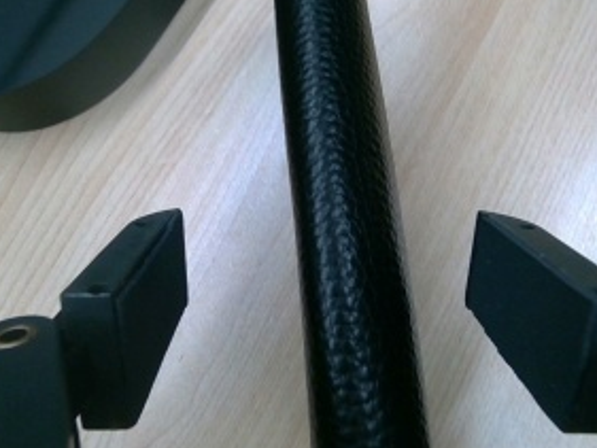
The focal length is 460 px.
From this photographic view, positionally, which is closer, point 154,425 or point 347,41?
point 347,41

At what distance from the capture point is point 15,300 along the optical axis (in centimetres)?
19.9

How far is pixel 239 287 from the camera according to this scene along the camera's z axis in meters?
0.183

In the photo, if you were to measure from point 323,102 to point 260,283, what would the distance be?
0.304 feet

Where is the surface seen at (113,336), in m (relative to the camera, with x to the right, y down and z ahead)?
(-0.028, 0.017, 0.069)

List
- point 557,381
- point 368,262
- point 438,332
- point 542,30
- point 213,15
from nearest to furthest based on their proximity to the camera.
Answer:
point 557,381, point 368,262, point 438,332, point 542,30, point 213,15

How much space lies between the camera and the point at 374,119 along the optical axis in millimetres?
101

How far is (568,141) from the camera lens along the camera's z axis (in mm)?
175

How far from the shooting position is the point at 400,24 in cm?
20.1

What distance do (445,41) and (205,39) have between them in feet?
0.361

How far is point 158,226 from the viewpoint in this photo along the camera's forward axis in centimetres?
9.1

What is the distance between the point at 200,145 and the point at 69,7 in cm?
12.0

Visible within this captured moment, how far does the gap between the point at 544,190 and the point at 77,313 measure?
164mm

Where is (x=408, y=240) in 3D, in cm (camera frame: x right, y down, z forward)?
(4.2, 0.6, 17.6)

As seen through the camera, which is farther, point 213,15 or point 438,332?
point 213,15

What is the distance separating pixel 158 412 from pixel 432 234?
0.125 meters

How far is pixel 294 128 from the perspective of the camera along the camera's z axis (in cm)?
10.3

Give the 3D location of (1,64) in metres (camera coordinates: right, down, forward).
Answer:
(-0.158, -0.085, 0.236)

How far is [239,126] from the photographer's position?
202 mm

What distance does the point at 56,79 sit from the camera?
19.4 cm

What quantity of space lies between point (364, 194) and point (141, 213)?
127 millimetres

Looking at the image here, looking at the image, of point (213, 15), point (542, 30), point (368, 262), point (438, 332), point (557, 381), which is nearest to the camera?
point (557, 381)

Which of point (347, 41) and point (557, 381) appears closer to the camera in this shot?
point (557, 381)
